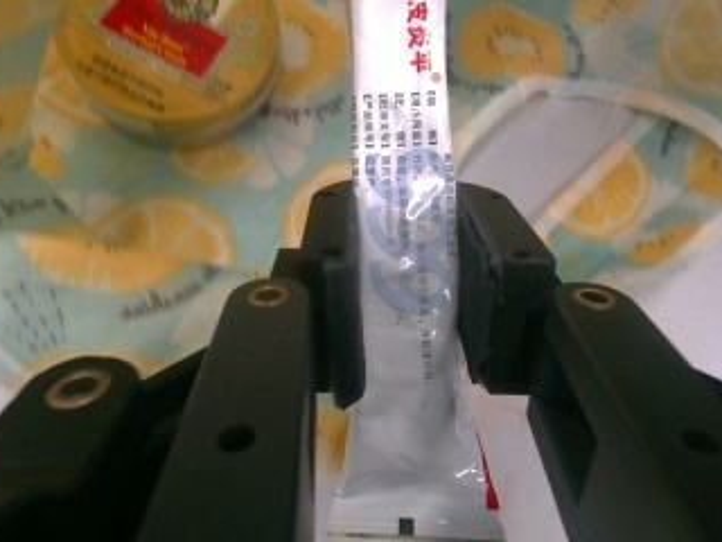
Operator: Tell me the distance between point (x=720, y=226) and the slim white sachet @ (x=402, y=272). If something is missing from the image, reply "none".
Robot: 17.1 centimeters
Operator: how far is the round yellow tin @ (x=170, y=57) from point (x=533, y=242) in real life
If something is missing from the image, reply "none".
Robot: 13.1 centimeters
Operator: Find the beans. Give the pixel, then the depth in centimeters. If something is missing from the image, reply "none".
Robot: none
